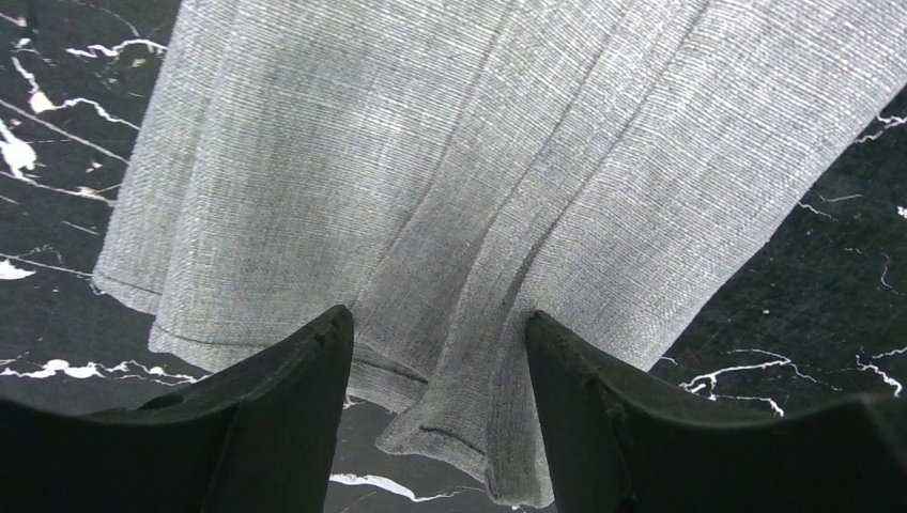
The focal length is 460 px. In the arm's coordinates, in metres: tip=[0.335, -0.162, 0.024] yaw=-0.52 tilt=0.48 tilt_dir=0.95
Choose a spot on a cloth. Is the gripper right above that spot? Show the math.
Cloth: pixel (445, 165)
Spot straight below the gripper: (437, 313)
Gap right in the image ≈ 0.002 m
Gap up in the image ≈ 0.048 m
Image right, in the arm's axes = (cos(yaw), sin(yaw)) = (cos(-0.52), sin(-0.52)) = (0.868, -0.497)
Image up, in the arm's axes = (-sin(yaw), cos(yaw)) = (0.497, 0.868)
Move = gap right × image right + gap up × image up = 0.002 × (0.868, -0.497) + 0.048 × (0.497, 0.868) = (0.026, 0.041) m
Goal = tip + move = (0.335, -0.162) + (0.026, 0.041) = (0.361, -0.121) m
Length of the move = √(0.026² + 0.041²) = 0.049 m
Lined up (within 0.02 m)? 0.049 ≥ 0.02, so no
